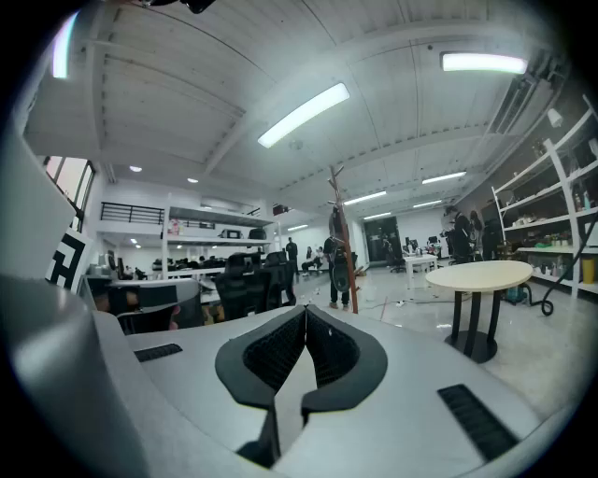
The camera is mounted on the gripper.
the surface at (199, 233) z distance from camera (feet)	18.6
depth of the surface at (375, 226) (feet)	17.1
range to the surface at (211, 119) (feet)	4.1
the surface at (268, 143) compared to the surface at (219, 183), nearer	surface at (268, 143)
the surface at (399, 217) camera depth (feet)	15.6
